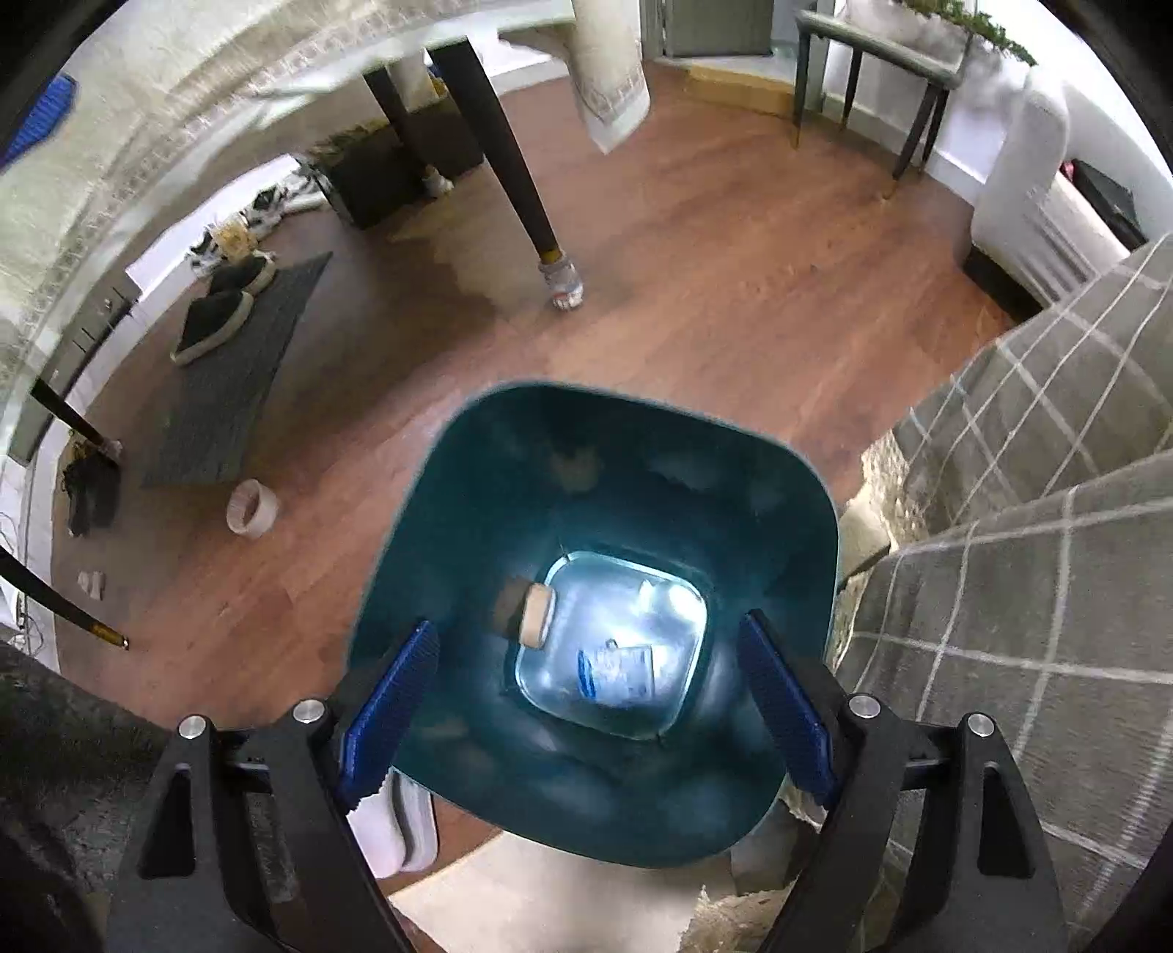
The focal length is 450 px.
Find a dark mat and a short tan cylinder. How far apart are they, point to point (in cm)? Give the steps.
Dark mat: pixel (221, 411), depth: about 66.4 cm
Short tan cylinder: pixel (536, 615), depth: about 45.3 cm
Offset across the image: about 73.0 cm
Depth offset = 66.4 - 45.3 = 21.1 cm
Total distance = sqrt(offset across the image^2 + depth offset^2) = sqrt(73.0^2 + 21.1^2) = 76.0 cm
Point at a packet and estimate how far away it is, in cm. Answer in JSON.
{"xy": [619, 671], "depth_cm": 42.7}
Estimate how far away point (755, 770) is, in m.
0.20
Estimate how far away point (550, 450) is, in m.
0.31
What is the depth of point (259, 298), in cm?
78.4
